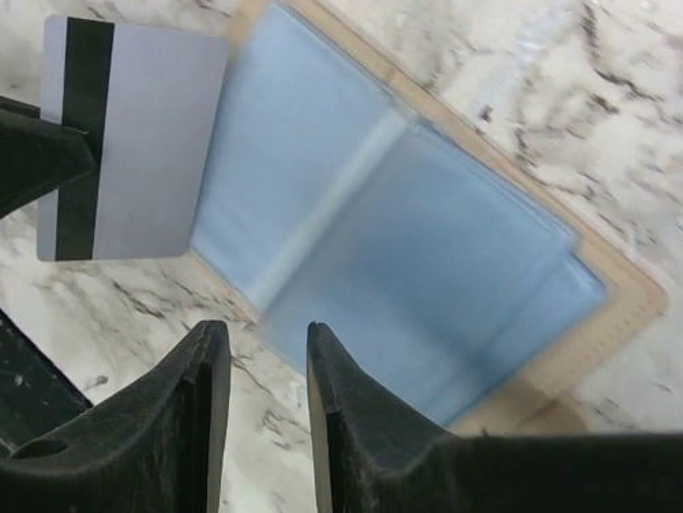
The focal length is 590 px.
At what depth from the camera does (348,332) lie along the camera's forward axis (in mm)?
204

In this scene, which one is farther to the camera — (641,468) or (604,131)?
(604,131)

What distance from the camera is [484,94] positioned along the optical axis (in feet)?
0.578

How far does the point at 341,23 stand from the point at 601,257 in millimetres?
105

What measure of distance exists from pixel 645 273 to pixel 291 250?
0.110 meters

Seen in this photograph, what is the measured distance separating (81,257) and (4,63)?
12.2 centimetres

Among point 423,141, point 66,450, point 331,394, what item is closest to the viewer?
point 66,450

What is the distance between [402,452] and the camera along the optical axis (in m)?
0.069

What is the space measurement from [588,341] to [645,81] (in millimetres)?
71

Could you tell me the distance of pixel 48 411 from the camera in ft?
0.966

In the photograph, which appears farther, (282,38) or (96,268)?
(96,268)

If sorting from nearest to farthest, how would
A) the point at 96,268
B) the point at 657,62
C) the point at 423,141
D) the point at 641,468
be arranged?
the point at 641,468
the point at 657,62
the point at 423,141
the point at 96,268

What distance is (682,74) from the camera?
156mm

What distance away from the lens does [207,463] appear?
0.107 m

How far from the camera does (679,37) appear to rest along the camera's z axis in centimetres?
15.5

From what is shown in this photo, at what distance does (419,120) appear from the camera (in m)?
0.185

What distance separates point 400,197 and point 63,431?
133mm

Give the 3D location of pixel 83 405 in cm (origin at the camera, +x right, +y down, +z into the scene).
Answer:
(-12.9, 7.5, 28.4)

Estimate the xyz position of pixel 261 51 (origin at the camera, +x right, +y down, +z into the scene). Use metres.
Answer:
(-0.028, -0.071, 0.202)

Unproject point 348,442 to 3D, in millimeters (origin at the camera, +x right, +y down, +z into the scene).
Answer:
(1, 23, 74)

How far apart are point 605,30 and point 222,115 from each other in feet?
0.408

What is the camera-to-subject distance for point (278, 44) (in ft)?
0.654

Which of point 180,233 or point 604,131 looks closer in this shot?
point 604,131
